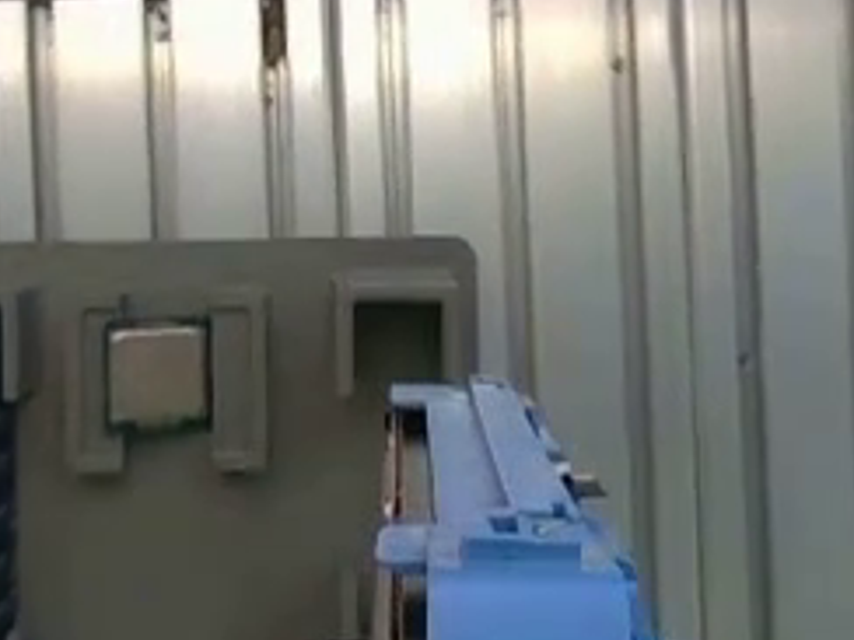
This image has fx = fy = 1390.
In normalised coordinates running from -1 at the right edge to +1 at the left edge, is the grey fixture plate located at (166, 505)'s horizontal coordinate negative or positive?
positive
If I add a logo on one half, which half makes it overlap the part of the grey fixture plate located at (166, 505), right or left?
left
